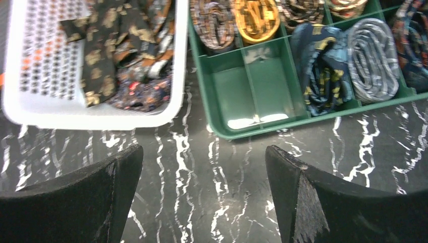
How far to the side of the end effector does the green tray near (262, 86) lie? 0.088 m to the right
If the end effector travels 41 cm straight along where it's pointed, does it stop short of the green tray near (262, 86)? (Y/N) N
